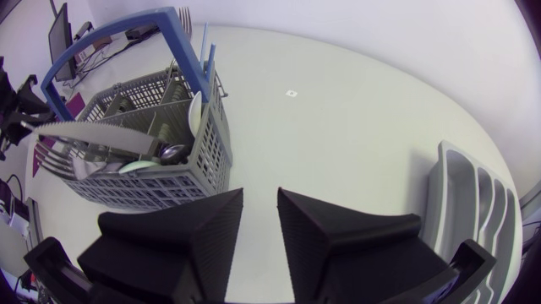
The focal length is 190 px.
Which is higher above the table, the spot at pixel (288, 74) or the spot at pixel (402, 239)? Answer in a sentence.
Of the spot at pixel (288, 74) and the spot at pixel (402, 239), the spot at pixel (402, 239) is higher.

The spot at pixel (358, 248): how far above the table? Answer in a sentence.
Measured up from the table, the spot at pixel (358, 248) is at 17.5 centimetres.

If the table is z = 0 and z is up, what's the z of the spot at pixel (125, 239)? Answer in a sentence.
Relative to the table, the height of the spot at pixel (125, 239) is 18.6 centimetres.

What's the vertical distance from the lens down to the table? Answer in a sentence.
The camera is 22.5 centimetres above the table.

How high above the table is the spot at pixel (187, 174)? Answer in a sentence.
Relative to the table, the height of the spot at pixel (187, 174) is 10.7 centimetres.

